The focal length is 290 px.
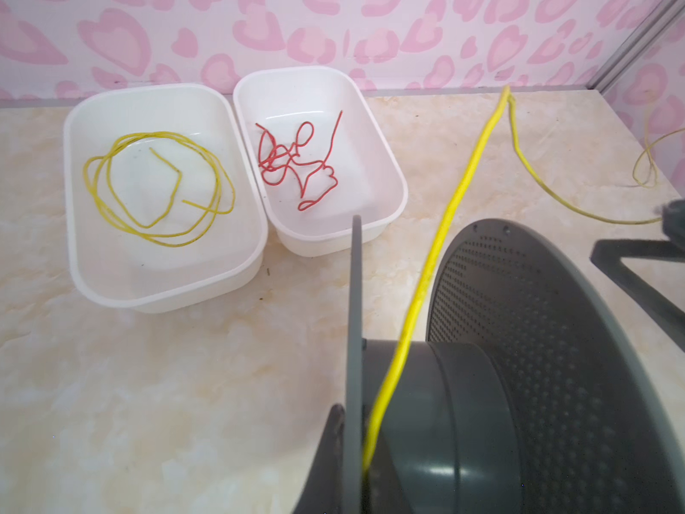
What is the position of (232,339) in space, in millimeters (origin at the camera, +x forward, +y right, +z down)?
(302, -114, 80)

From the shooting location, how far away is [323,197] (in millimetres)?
384

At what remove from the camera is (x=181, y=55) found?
40.6 cm

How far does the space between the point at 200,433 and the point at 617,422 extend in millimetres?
301

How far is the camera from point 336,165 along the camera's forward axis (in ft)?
1.343

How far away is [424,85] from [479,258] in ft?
1.708

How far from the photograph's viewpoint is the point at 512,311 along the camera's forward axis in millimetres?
106

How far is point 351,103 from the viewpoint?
1.311ft

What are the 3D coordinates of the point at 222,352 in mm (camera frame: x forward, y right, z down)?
(296, -122, 90)

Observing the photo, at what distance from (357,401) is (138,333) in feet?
1.001

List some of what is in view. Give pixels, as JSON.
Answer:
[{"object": "yellow cable", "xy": [452, 208]}, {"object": "hub", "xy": [439, 401]}]

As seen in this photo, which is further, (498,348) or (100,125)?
(100,125)

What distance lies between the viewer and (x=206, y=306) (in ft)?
1.022

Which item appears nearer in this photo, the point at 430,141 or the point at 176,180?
the point at 176,180

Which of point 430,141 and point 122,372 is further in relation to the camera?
point 430,141

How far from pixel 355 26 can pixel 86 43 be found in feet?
1.164

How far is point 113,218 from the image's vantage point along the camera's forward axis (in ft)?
1.049

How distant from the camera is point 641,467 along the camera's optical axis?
59 mm
